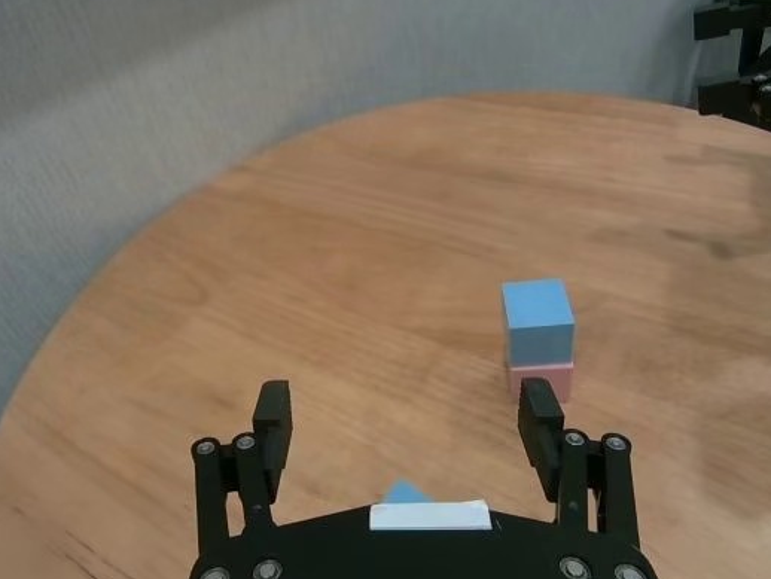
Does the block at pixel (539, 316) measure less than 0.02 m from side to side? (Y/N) N
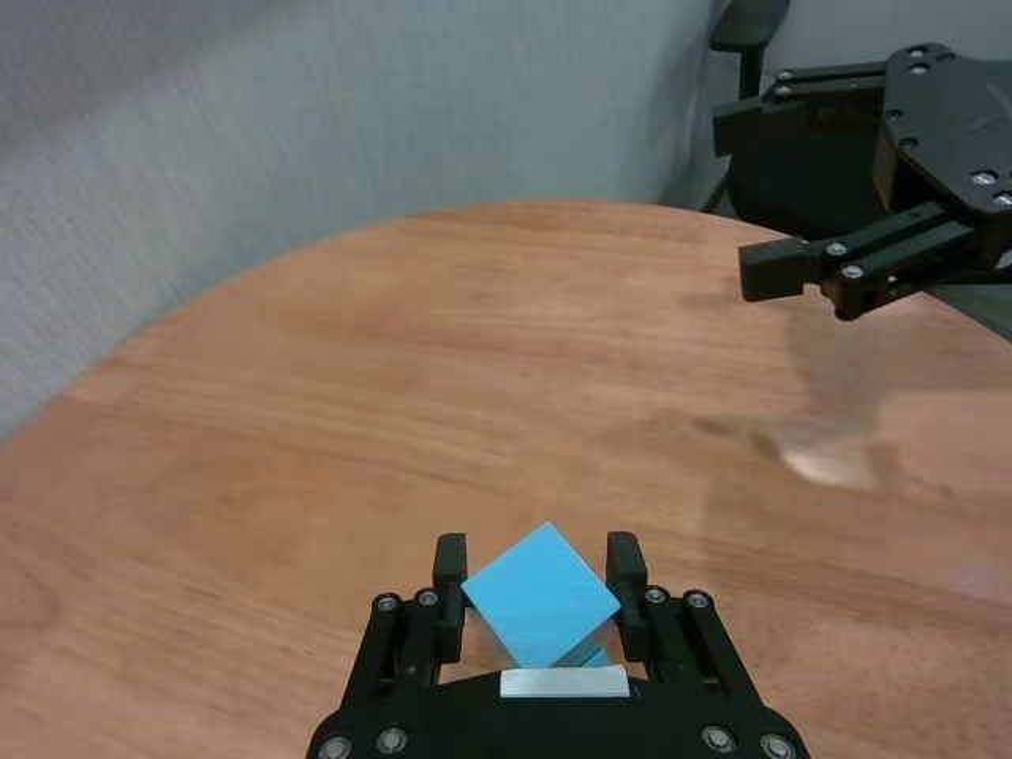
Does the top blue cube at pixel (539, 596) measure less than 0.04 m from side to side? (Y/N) Y
